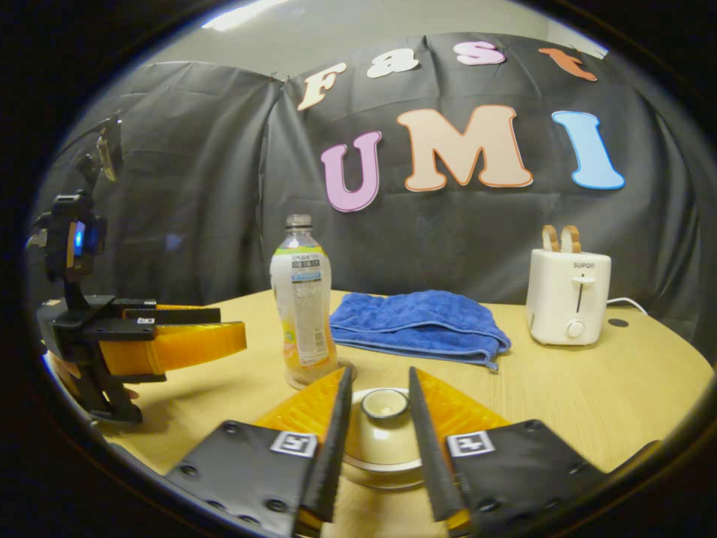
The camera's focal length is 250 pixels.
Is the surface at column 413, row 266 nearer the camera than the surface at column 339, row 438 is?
no
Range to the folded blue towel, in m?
approximately 0.357 m
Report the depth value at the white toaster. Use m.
approximately 0.251 m
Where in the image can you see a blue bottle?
no blue bottle in view
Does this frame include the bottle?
yes
